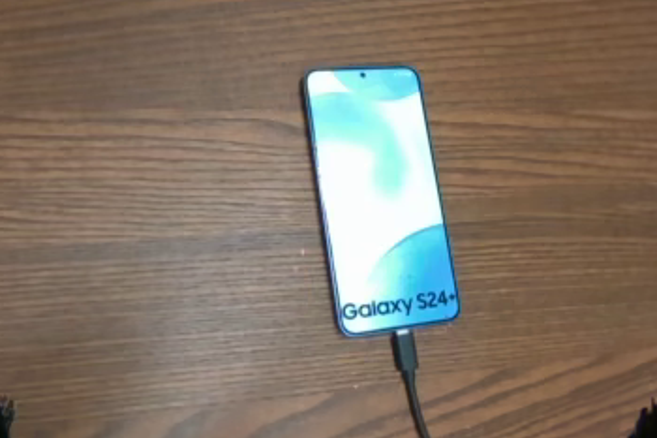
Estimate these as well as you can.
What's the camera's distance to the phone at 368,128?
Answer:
In this image, the depth of the phone at 368,128 is roughly 36.6 cm.
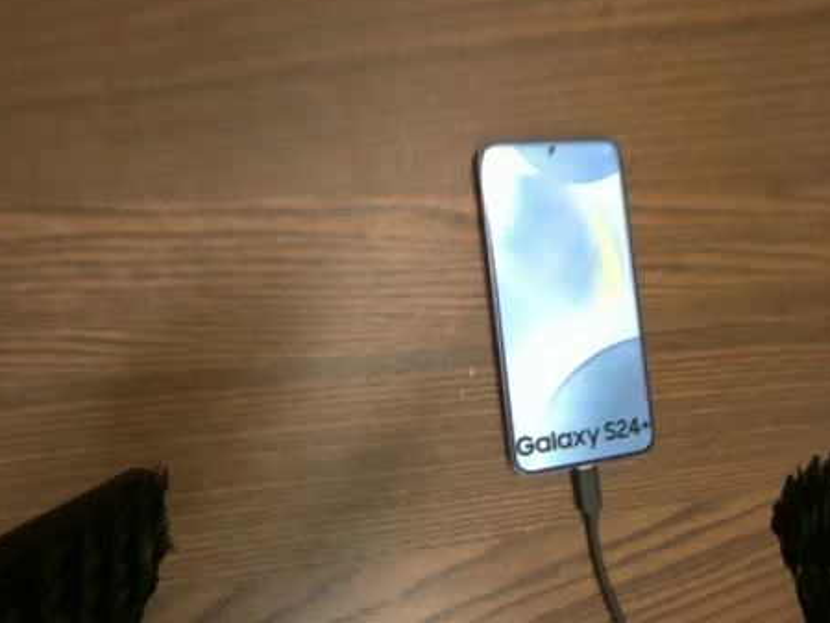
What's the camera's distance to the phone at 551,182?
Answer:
In this image, the depth of the phone at 551,182 is roughly 29.4 cm.
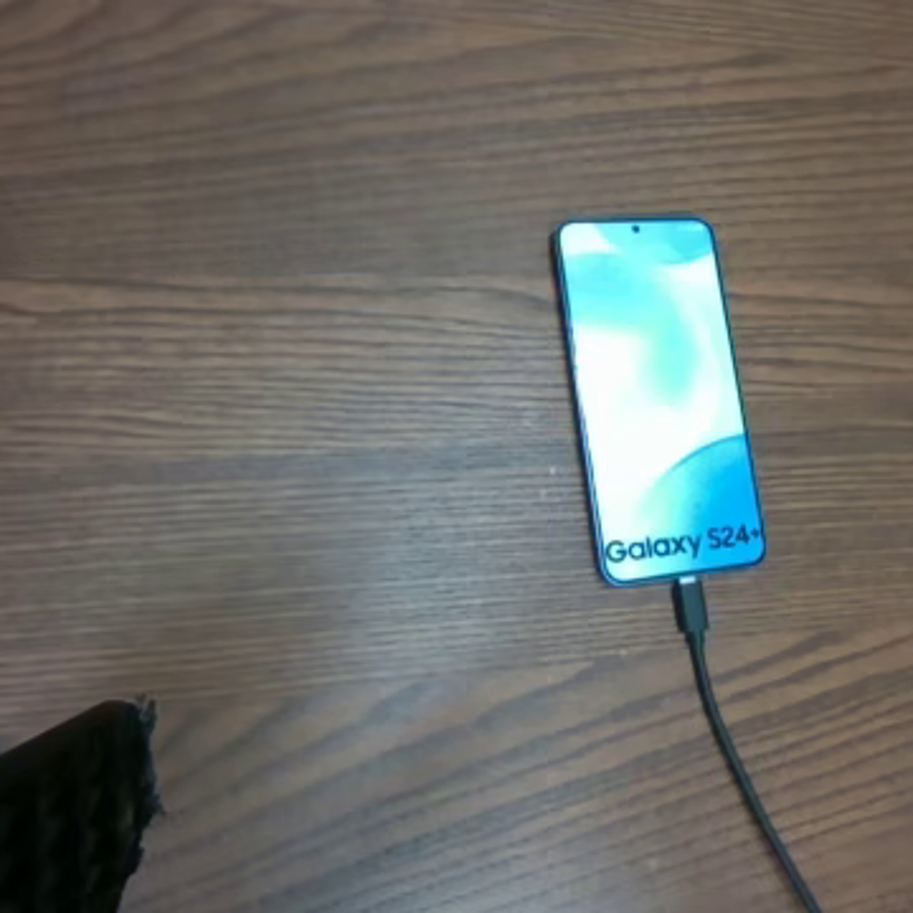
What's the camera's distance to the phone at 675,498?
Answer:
In this image, the depth of the phone at 675,498 is roughly 35.0 cm.
